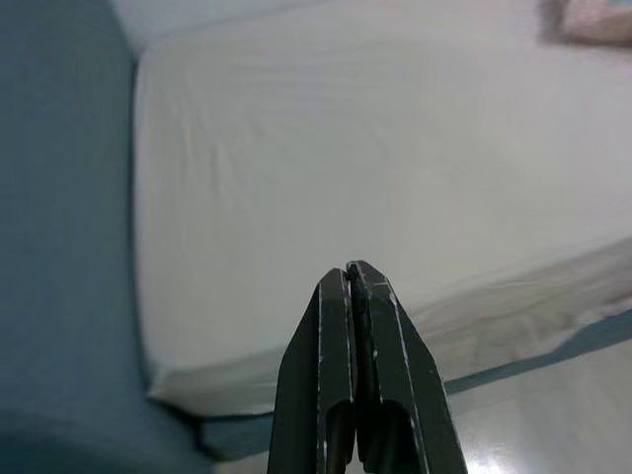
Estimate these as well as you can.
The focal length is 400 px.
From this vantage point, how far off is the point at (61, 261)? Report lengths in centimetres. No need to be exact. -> I'd estimate 35 cm.
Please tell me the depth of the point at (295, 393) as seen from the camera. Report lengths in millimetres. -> I'd say 69 mm.
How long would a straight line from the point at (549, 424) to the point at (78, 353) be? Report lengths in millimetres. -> 827 mm or so.
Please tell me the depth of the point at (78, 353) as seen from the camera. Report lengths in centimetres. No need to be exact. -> Estimated at 34 cm.
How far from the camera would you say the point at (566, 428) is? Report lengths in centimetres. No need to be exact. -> 78 cm, roughly.
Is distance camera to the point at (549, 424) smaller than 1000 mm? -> yes
